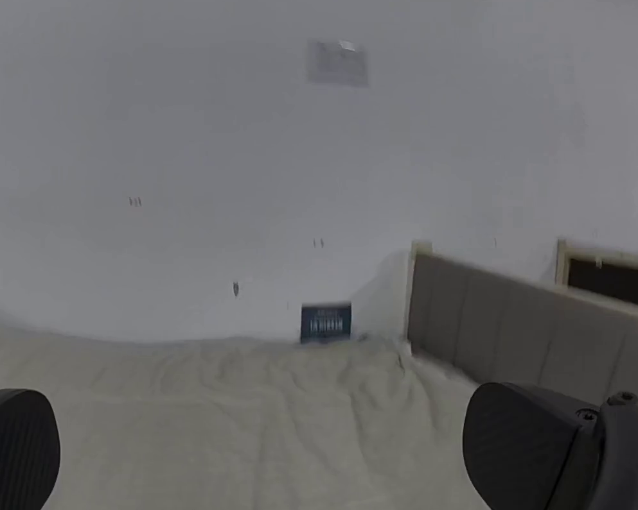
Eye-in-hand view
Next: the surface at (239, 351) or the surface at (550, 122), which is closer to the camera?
the surface at (239, 351)
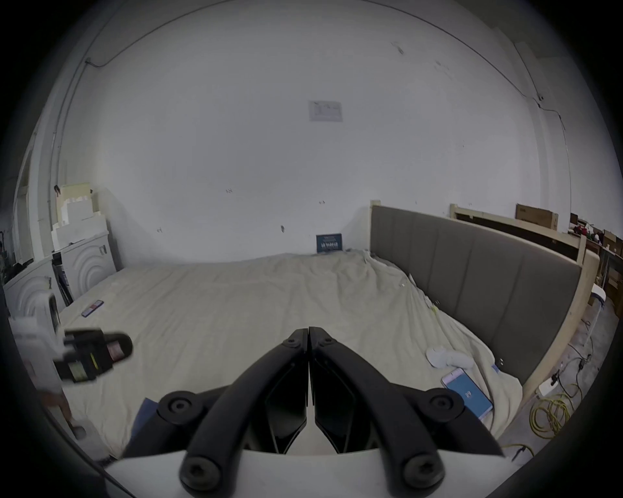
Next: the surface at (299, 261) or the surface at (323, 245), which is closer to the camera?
the surface at (299, 261)
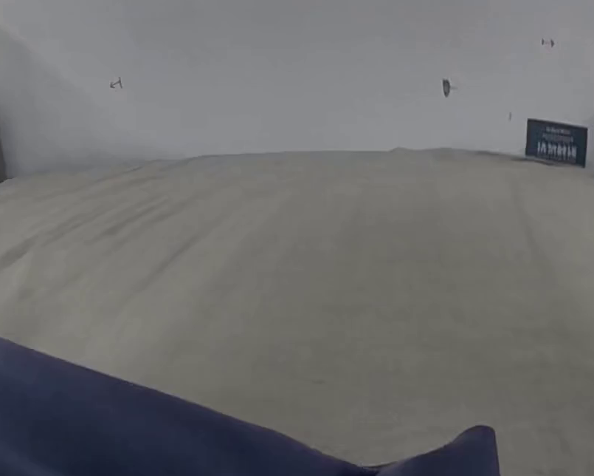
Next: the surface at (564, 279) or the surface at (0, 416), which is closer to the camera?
the surface at (0, 416)
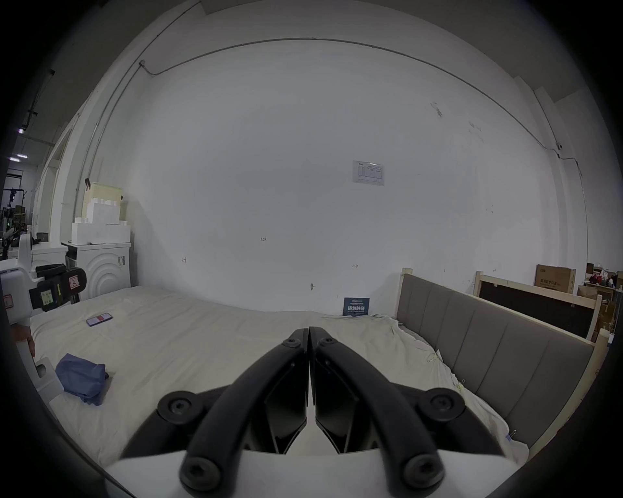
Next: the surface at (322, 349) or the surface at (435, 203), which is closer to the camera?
the surface at (322, 349)
